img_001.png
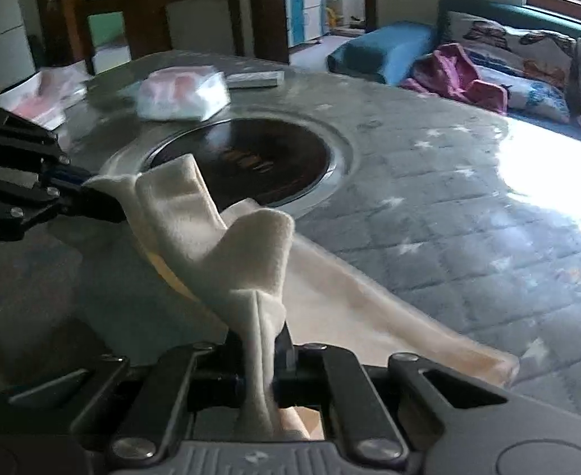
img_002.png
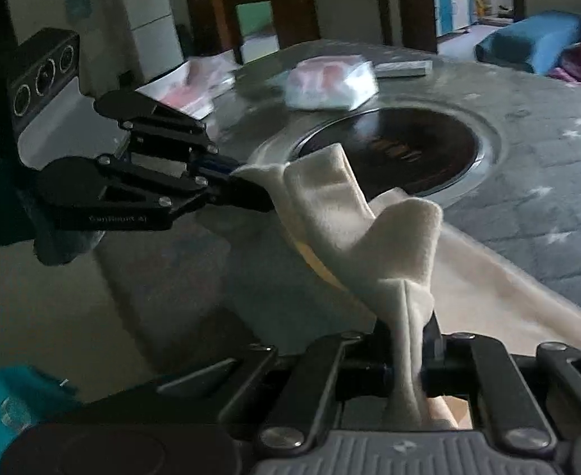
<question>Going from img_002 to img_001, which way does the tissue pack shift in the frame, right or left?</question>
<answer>Left.</answer>
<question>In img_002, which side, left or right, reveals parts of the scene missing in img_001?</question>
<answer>Left.</answer>
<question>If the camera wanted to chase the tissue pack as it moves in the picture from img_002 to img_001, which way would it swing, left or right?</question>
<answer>Left.</answer>
